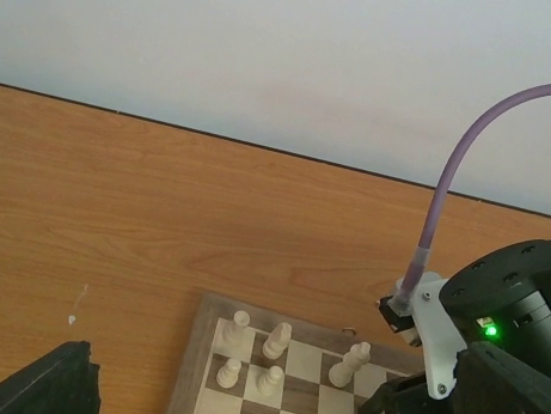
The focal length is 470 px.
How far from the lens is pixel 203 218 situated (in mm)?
506

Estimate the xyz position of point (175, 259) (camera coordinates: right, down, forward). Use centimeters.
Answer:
(-9.9, 5.1, 45.9)

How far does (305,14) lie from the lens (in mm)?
525

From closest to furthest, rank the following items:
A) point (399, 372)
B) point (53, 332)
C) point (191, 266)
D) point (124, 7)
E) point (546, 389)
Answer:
point (546, 389) < point (53, 332) < point (399, 372) < point (191, 266) < point (124, 7)

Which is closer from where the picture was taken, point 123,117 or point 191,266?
point 191,266

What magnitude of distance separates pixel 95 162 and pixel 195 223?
13.3 centimetres

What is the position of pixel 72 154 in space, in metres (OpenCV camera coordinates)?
(-0.224, -0.057, 0.511)

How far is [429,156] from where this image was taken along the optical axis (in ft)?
2.221

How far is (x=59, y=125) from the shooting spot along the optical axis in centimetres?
53.6

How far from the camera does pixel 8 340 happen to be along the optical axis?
358mm

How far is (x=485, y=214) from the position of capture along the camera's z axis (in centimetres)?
67.9

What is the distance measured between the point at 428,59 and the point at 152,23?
13.02 inches

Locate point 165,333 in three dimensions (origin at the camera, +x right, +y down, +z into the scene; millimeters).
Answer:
(-95, 109, 403)

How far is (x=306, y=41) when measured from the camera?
1.798ft

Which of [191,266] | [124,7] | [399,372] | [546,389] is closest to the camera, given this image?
[546,389]

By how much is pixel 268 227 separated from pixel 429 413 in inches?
11.21

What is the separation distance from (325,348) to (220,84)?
0.349 metres

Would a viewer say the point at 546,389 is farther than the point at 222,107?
No

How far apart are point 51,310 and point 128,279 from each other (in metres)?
0.069

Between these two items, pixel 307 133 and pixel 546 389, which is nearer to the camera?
pixel 546 389

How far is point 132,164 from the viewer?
1.738 ft

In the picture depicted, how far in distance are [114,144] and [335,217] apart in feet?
0.908

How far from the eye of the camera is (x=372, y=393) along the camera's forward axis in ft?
1.302
